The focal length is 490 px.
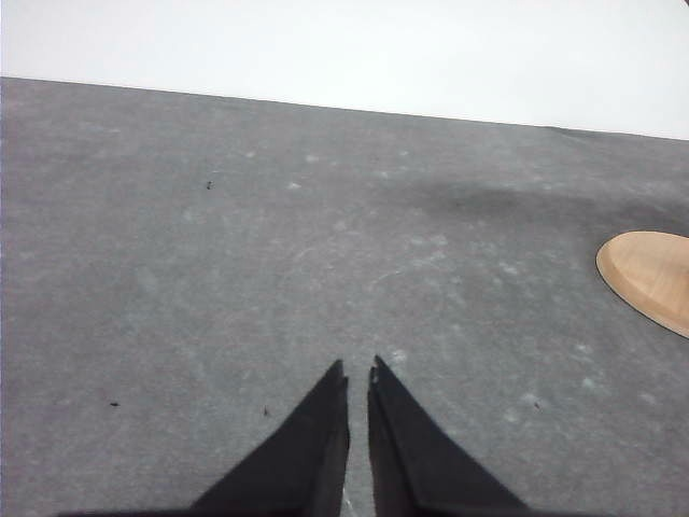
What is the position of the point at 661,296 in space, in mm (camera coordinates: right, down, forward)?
(225, 29, 365)

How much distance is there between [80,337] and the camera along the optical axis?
0.901 feet

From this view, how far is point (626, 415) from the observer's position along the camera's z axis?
0.277 metres

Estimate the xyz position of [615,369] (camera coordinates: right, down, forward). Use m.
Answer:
(0.161, 0.070, 0.308)

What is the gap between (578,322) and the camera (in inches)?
13.55

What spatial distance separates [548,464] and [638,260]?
0.240 meters

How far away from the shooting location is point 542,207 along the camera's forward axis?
1.643 feet

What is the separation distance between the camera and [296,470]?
78 mm

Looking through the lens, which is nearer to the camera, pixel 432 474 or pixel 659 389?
pixel 432 474

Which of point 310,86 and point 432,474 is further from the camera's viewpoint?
point 310,86

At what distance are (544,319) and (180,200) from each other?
30.6 cm

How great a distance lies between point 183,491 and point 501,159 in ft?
1.691

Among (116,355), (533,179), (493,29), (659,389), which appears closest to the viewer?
(116,355)

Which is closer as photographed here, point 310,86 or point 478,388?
point 478,388

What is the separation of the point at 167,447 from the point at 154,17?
58.3 centimetres

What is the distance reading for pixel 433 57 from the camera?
0.678 metres

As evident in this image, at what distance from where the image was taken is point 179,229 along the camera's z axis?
38.0cm

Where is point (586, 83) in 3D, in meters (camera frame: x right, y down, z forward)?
(0.331, -0.253, 0.715)

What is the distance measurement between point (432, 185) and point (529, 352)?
246 mm

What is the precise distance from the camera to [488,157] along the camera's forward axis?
0.605m

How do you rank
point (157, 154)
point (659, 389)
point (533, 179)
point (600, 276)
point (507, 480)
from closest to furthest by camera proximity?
point (507, 480) → point (659, 389) → point (600, 276) → point (157, 154) → point (533, 179)

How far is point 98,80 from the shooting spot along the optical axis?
656mm

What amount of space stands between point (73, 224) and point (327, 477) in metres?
0.356
